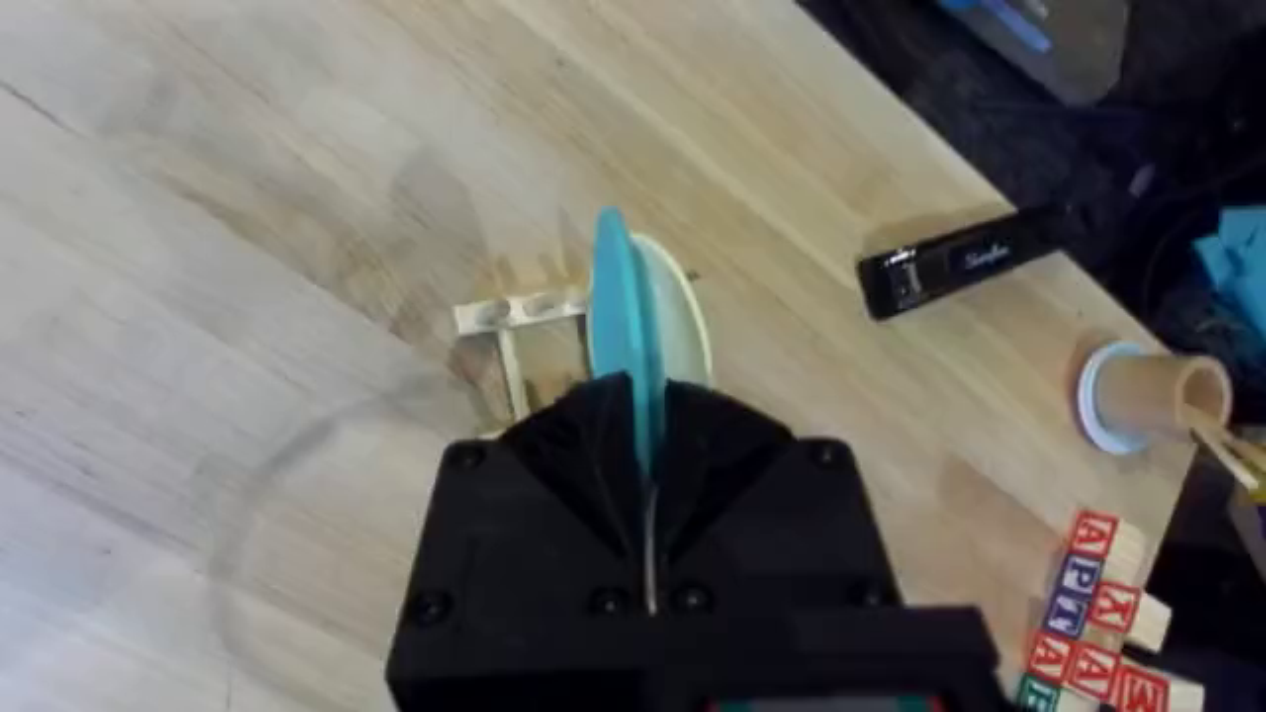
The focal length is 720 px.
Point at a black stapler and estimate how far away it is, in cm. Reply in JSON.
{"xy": [962, 256], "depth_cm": 42.7}
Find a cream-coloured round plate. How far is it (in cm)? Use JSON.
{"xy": [679, 329], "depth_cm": 29.5}
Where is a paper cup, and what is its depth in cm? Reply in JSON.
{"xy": [1144, 390], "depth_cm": 49.1}
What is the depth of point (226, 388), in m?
0.341
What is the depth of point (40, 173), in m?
0.321
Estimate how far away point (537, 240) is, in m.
0.398
